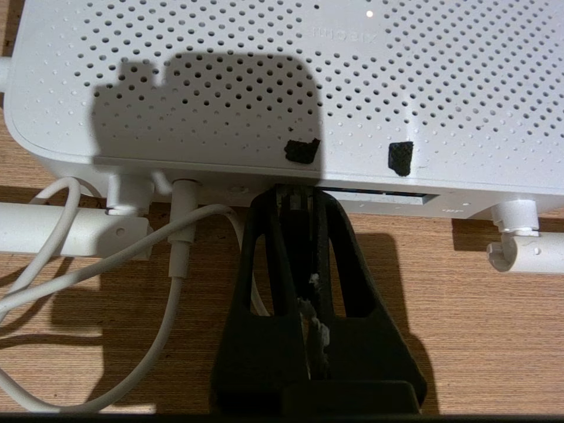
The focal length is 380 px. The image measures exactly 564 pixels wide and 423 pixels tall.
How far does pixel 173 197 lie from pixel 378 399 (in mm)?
81

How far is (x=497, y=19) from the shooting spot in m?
0.139

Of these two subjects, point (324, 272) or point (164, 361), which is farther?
point (164, 361)

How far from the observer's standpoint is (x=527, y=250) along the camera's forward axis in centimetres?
12.9

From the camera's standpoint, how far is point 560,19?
0.474 ft

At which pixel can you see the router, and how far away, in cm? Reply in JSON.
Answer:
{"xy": [307, 88], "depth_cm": 11.8}

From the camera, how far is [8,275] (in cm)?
12.1

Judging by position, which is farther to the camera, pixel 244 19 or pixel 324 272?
pixel 244 19

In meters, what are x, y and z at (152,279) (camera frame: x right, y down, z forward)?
(-0.045, 0.024, 0.129)

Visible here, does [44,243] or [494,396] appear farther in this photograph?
[494,396]

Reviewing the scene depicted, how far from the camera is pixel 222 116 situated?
0.111 m

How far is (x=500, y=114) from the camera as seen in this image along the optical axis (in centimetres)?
12.7

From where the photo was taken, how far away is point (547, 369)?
0.494 ft

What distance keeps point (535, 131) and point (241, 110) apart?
96mm

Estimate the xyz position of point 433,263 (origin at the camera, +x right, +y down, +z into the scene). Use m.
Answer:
(0.059, 0.021, 0.152)

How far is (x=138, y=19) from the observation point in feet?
0.369

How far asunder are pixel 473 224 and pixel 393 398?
0.115m
